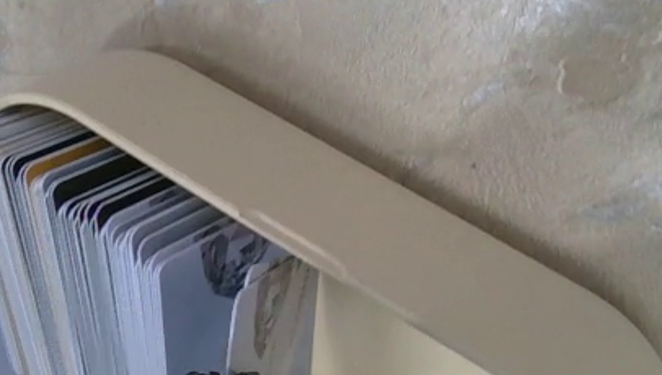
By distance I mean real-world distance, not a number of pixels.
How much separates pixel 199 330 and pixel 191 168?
0.040m

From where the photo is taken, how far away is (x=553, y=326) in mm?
141

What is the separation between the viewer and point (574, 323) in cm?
14.4

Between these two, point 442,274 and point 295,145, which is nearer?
point 442,274

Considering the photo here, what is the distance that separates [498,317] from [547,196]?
34 mm

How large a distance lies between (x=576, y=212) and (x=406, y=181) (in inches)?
1.54

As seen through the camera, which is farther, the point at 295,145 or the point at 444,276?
the point at 295,145

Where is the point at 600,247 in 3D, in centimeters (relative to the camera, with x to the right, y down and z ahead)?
(5.8, 1.3, 15.8)

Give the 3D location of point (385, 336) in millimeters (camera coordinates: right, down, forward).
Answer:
(15, 42, 196)

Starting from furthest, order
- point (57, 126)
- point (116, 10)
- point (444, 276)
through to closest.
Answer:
1. point (116, 10)
2. point (57, 126)
3. point (444, 276)

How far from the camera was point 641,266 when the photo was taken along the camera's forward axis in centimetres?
15.5

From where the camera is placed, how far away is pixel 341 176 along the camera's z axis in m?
0.159

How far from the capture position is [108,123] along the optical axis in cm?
15.1

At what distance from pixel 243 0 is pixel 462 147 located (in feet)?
0.205

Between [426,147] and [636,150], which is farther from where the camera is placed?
[426,147]

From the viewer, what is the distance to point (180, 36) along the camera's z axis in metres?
0.186

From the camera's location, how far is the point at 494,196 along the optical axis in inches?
6.47

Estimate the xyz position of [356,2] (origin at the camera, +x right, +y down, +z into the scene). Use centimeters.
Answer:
(0.5, -4.0, 15.9)

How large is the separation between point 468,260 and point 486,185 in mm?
23

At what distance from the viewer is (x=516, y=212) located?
0.537 ft

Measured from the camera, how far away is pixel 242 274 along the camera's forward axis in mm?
164

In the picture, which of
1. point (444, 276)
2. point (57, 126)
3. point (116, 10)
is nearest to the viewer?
point (444, 276)
